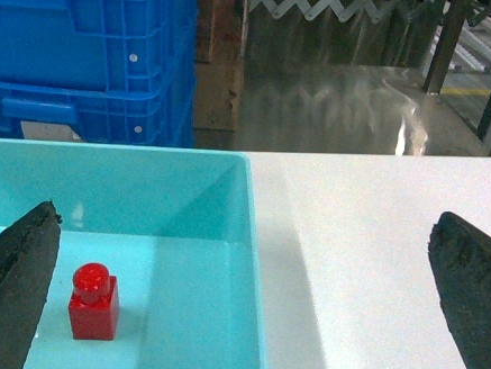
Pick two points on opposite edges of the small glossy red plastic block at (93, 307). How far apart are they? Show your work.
Actual span ~ 6.0 cm
Edge pixels: (93, 263), (93, 339)
Span in the image = 339 - 263 = 76 px
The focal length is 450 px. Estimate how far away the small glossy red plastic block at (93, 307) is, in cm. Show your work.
Distance = focal length * actual span / span in the image = 450 * 6.0 / 76 = 35.5 cm
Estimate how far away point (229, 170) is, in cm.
39.7
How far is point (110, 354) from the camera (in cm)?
33.7
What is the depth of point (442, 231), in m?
0.097
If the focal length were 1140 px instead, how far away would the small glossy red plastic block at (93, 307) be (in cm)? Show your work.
Distance = focal length * actual span / span in the image = 1140 * 6.0 / 76 = 90.0 cm
